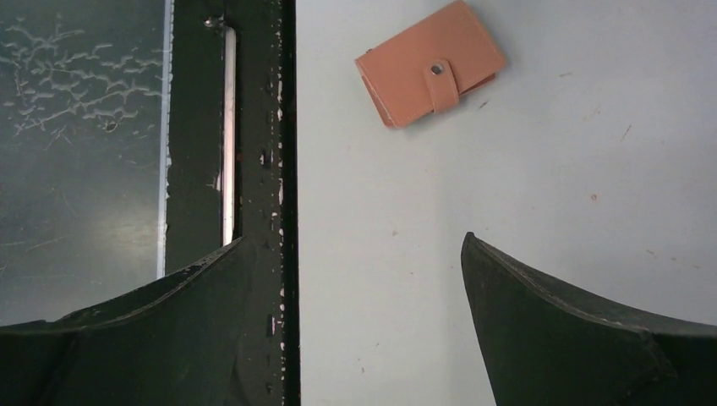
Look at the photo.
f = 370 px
### Fingertips: closer than 400 millimetres to the card holder @ (441,58)? Write 1 for yes and 0 for no.
1

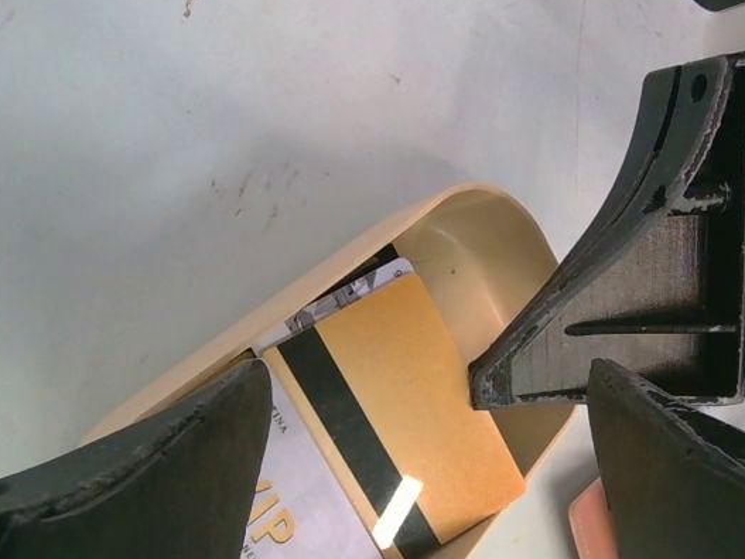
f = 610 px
### Fingertips: closer than 98 millimetres to the white credit card @ (395,269)? Write 1 for yes and 0 for no.
1

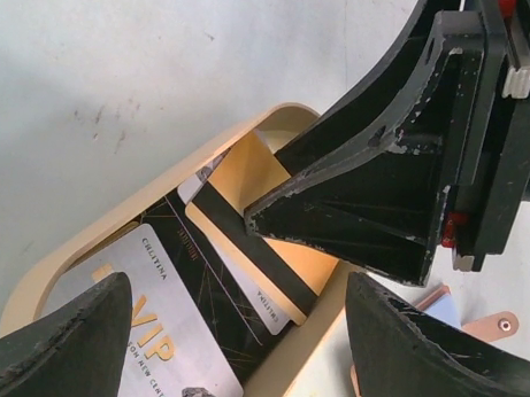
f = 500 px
### Fingertips: closer than 40 millimetres to the white credit card @ (181,391)? Write 1 for yes and 0 for no.
0

